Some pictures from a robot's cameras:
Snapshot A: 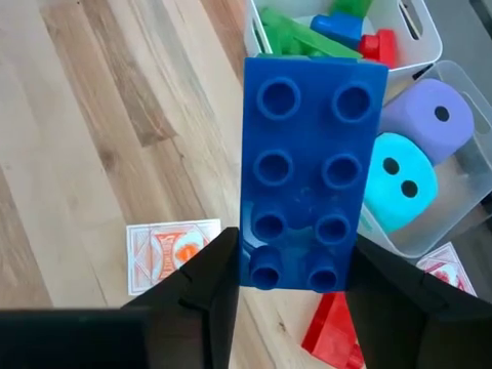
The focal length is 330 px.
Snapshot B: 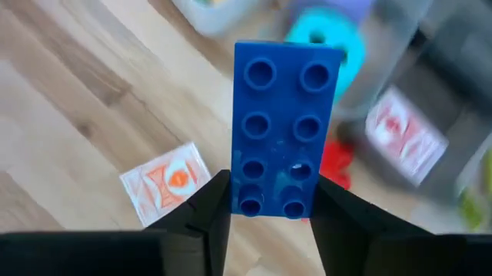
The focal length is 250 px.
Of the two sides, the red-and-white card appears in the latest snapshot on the right.
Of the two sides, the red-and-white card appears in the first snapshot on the right.
